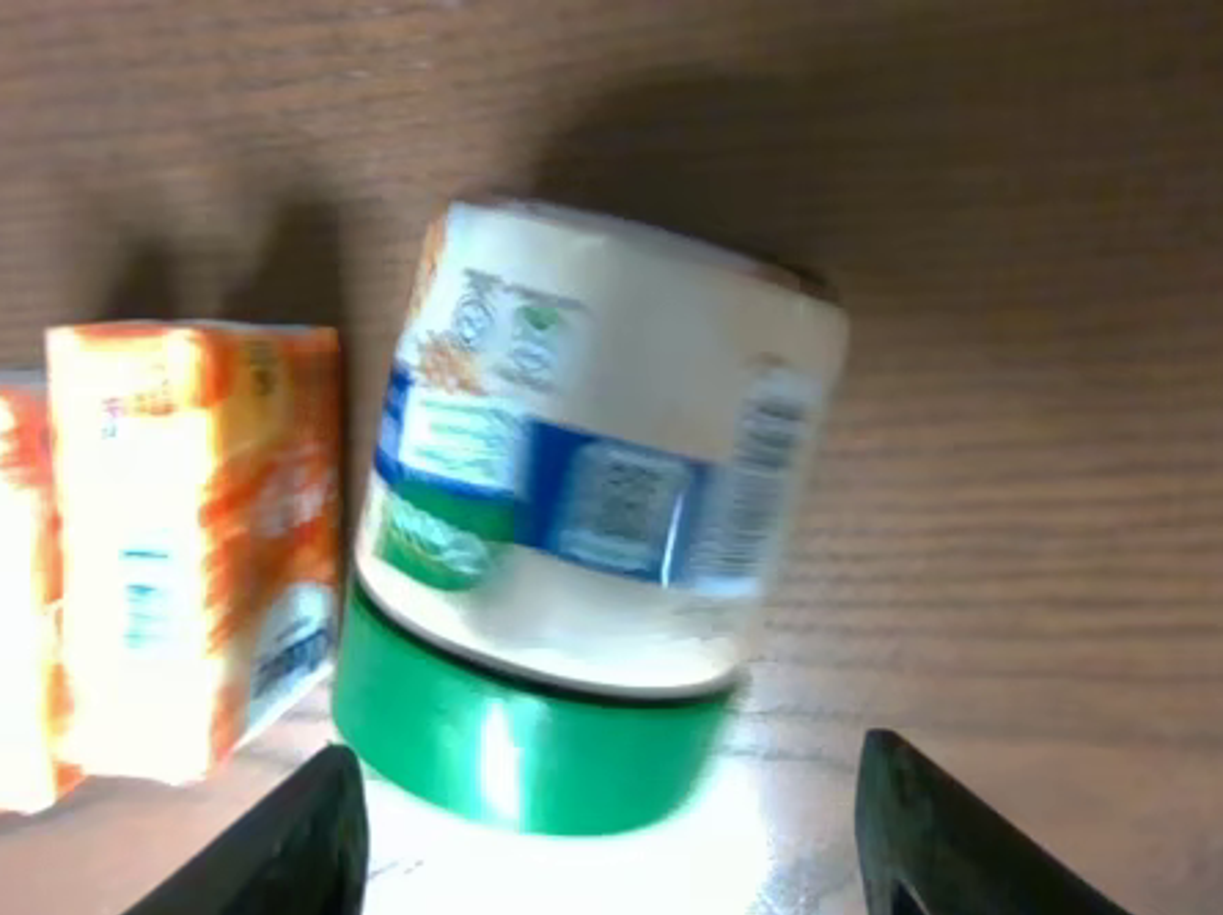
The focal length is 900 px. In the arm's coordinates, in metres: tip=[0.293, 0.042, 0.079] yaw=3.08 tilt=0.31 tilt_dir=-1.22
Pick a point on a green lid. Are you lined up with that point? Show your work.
Green lid: at (542, 759)
Going straight down, the gripper lands at: (619, 717)
Gap right in the image ≈ -0.011 m
Gap up in the image ≈ -0.006 m
Image right, in the arm's axes = (cos(yaw), sin(yaw)) = (cos(3.08), sin(3.08)) = (-0.998, 0.062)
Image up, in the arm's axes = (-sin(yaw), cos(yaw)) = (-0.062, -0.998)
Move = gap right × image right + gap up × image up = -0.011 × (-0.998, 0.062) + (-0.006) × (-0.062, -0.998) = (0.011, 0.005) m
Goal = tip + move = (0.293, 0.042) + (0.011, 0.005) = (0.304, 0.047) m
Distance to move = √(0.011² + 0.005²) = 0.012 m
Lined up (within 0.02 m)? 0.012 < 0.02, so yes
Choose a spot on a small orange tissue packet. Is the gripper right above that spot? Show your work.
Small orange tissue packet: at (196, 402)
Going straight down, the gripper lands at: (619, 717)
Gap right in the image ≈ -0.067 m
Gap up in the image ≈ 0.042 m
Image right, in the arm's axes = (cos(yaw), sin(yaw)) = (cos(3.08), sin(3.08)) = (-0.998, 0.062)
Image up, in the arm's axes = (-sin(yaw), cos(yaw)) = (-0.062, -0.998)
Move = gap right × image right + gap up × image up = -0.067 × (-0.998, 0.062) + 0.042 × (-0.062, -0.998) = (0.064, -0.046) m
Goal = tip + move = (0.293, 0.042) + (0.064, -0.046) = (0.357, -0.004) m
Distance to move = √(0.064² + (-0.046)²) = 0.079 m
Lined up (within 0.02 m)? 0.079 ≥ 0.02, so no
